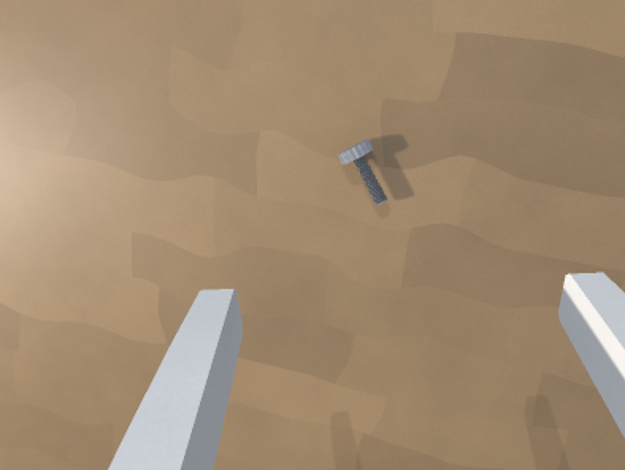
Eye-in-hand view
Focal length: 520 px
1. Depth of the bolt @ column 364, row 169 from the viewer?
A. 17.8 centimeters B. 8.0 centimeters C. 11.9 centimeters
A
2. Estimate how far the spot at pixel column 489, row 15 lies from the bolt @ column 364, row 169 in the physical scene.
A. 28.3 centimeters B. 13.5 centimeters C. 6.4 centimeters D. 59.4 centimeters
C
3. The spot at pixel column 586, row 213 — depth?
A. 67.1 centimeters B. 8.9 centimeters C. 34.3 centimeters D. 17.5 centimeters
D
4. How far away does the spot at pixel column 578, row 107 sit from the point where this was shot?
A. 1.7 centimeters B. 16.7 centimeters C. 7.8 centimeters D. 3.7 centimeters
B
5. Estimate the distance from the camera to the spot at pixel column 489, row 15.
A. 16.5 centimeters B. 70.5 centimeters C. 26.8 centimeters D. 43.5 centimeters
A
